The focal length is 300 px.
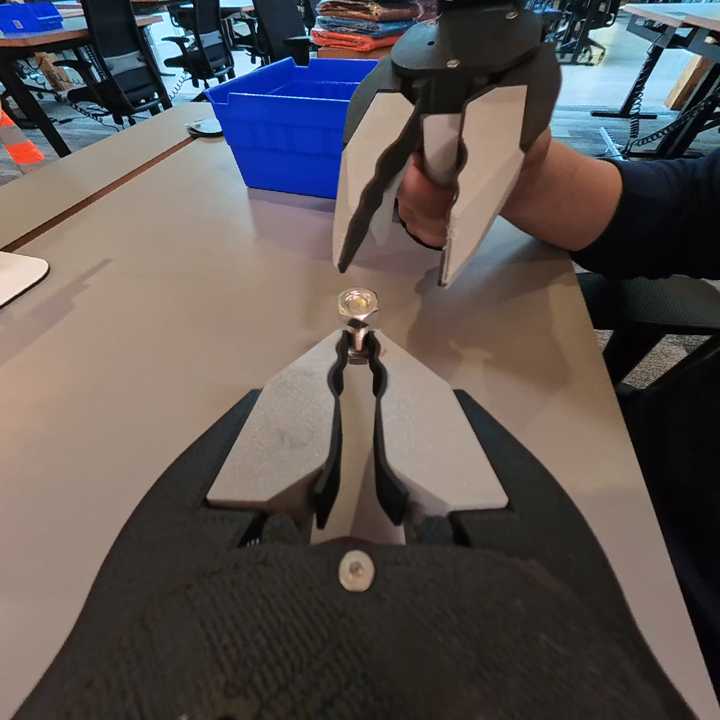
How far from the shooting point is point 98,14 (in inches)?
72.97

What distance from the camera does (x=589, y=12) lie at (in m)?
3.88

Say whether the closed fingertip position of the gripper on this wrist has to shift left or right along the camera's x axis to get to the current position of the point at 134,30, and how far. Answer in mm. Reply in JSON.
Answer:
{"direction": "left", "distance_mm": 1594}

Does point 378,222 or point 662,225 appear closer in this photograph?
point 378,222

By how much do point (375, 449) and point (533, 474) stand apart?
0.123 ft

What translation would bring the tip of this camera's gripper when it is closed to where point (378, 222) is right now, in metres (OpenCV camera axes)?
(0.011, -0.064, 0.020)

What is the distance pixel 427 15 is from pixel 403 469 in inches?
77.32

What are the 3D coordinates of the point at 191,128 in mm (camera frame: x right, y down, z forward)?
(-310, -426, 555)

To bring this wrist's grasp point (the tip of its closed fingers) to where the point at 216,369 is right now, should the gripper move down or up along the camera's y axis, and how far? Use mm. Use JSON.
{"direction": "down", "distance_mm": 22}

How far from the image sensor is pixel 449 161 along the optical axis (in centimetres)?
18.0

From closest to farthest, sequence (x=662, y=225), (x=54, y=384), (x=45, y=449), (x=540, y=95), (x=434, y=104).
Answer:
(x=540, y=95), (x=434, y=104), (x=45, y=449), (x=54, y=384), (x=662, y=225)

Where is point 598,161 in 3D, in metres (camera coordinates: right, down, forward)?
(0.212, -0.176, 0.268)

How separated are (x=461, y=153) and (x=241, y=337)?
194mm

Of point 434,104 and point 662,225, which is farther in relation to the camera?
point 662,225

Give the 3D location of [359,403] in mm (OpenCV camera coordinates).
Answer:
(0, 29, 205)

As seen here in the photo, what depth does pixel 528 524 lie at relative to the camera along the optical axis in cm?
6.0

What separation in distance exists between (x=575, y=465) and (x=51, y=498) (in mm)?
301

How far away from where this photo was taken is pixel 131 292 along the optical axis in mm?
283

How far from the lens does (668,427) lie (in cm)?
24.9

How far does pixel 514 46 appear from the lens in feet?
0.47

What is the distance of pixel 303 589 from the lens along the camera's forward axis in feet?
0.16

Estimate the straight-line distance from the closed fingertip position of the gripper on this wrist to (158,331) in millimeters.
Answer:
194

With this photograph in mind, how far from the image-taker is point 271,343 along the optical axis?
0.24m

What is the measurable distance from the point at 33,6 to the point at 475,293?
3282 millimetres

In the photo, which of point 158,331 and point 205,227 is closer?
point 158,331

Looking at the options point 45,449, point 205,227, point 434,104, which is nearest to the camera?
point 434,104

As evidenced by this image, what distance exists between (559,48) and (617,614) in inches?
263.03
